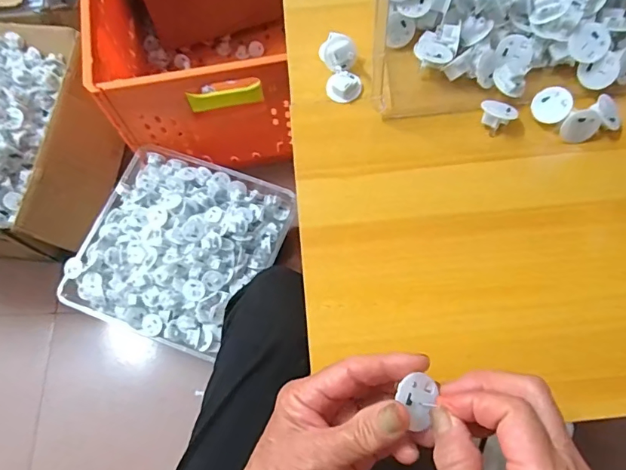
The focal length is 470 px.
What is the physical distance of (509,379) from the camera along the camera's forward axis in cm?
26.1

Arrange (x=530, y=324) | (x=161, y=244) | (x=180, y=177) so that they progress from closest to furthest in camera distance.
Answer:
(x=530, y=324) → (x=161, y=244) → (x=180, y=177)

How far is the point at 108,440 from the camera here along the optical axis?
866 mm

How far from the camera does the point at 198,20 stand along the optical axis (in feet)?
3.319

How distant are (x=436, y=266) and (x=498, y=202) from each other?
8.3cm

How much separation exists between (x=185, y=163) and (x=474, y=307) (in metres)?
0.624

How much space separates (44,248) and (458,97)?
2.505ft

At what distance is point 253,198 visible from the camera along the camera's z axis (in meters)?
0.825

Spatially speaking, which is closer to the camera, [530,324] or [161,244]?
[530,324]

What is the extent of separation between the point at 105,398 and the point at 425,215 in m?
0.752

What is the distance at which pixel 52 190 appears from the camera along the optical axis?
84.2 cm

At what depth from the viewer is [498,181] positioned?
1.353ft

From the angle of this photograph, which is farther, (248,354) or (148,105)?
(148,105)

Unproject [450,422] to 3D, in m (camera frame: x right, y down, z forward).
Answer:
(0.077, 0.104, 0.257)

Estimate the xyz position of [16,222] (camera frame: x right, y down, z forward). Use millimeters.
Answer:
(-486, -21, 791)

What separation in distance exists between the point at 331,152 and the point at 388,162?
2.04 inches

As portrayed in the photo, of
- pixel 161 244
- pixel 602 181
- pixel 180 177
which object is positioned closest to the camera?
pixel 602 181

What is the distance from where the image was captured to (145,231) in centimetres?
77.3

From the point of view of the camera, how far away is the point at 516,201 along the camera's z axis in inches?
15.97

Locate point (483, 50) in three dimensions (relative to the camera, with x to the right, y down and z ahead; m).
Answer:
(0.156, -0.168, 0.429)

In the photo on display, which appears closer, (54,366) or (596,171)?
(596,171)

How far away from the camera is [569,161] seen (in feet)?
1.362

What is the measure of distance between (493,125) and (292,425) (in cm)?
30.9
